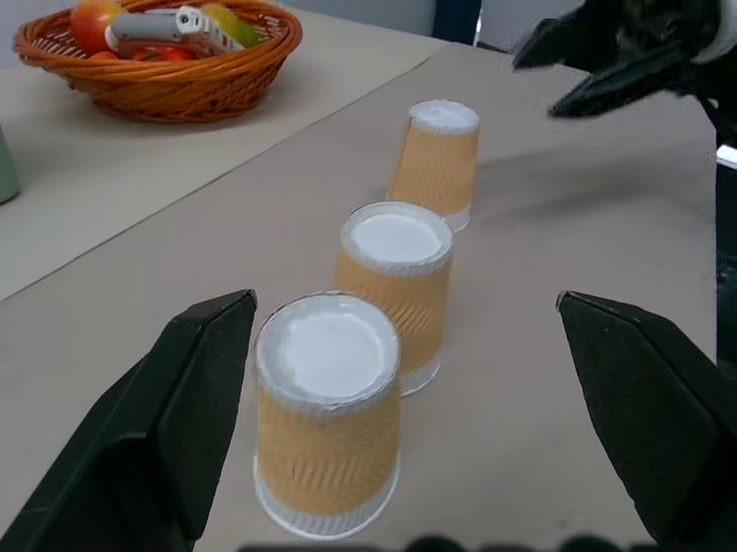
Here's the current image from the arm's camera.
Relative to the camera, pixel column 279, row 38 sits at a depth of 45.4 cm.
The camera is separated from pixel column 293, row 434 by 14.9 cm.
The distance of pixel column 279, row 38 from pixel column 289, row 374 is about 41.5 cm.
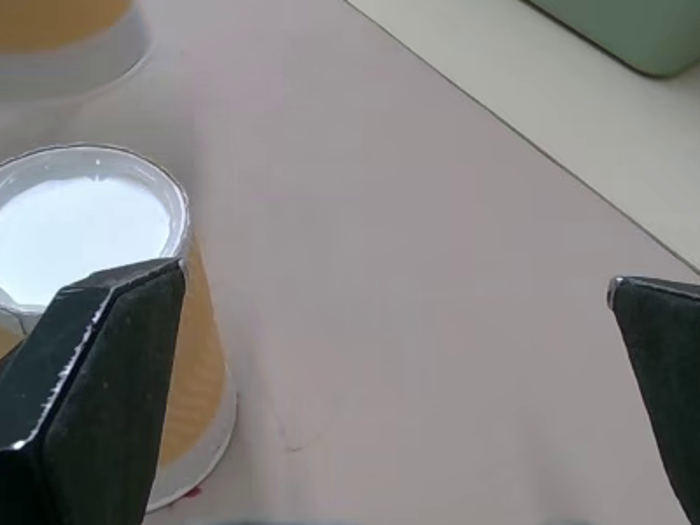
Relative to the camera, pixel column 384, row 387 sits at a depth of 23.3 cm.
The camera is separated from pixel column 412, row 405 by 23.0 cm.
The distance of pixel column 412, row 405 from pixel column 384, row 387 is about 1.1 cm.
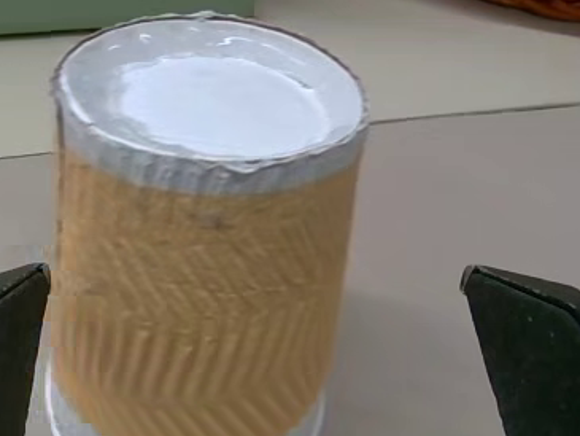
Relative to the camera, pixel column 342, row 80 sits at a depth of 11.4 cm.
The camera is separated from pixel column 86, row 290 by 10.2 cm.
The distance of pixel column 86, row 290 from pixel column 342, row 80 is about 5.7 cm.
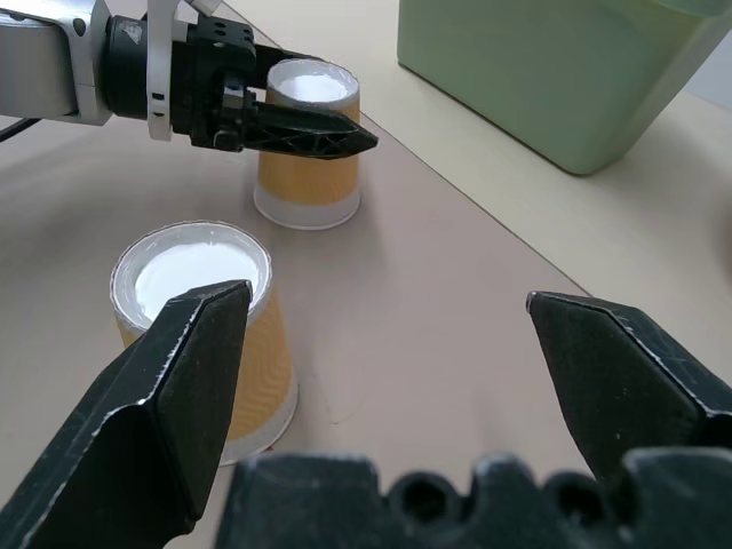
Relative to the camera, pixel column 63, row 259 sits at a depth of 25.1 cm.
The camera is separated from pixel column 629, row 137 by 38.0 cm.
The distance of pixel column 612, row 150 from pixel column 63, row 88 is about 39.0 cm.
